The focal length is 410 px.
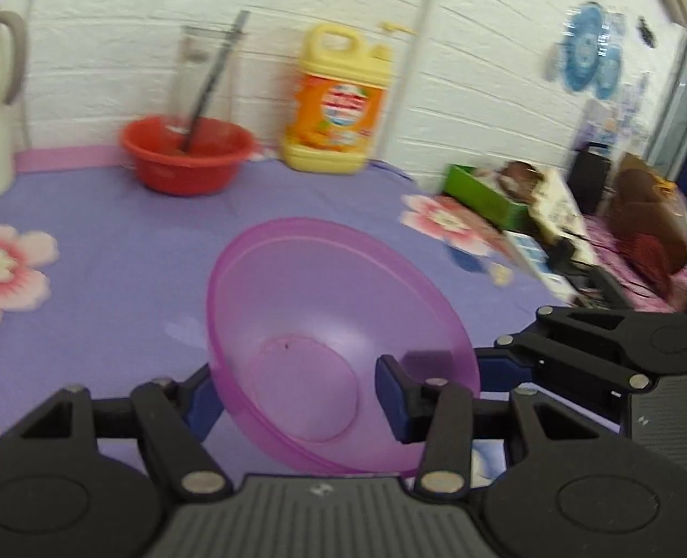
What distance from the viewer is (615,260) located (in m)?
0.984

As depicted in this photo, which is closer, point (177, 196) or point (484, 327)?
point (484, 327)

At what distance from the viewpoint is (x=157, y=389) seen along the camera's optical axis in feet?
0.304

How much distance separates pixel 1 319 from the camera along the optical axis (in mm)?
243

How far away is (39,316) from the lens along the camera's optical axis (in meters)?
0.262

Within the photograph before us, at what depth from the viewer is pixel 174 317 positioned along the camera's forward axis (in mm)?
314

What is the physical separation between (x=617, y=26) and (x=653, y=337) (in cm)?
144.3

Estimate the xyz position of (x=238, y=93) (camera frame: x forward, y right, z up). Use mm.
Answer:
(581, -163, 292)

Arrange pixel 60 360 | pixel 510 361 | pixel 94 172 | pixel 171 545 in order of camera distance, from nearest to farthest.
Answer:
1. pixel 171 545
2. pixel 510 361
3. pixel 60 360
4. pixel 94 172

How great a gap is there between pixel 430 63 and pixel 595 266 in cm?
57.2

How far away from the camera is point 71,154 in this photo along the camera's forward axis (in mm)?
468

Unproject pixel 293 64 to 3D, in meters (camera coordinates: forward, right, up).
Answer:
(0.595, -0.078, 0.347)

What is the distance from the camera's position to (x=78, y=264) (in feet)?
1.054

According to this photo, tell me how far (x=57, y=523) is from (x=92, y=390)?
236mm

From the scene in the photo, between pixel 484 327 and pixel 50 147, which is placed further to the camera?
pixel 50 147

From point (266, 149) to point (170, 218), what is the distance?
0.901ft

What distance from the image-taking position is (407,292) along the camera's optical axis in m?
0.169

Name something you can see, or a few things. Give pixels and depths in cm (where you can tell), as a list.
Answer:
- purple flowered tablecloth [94,273]: 32.0 cm
- red bowl [190,158]: 41.6 cm
- yellow detergent bottle [340,104]: 56.3 cm
- translucent purple bowl [329,333]: 16.7 cm
- clear jar [203,65]
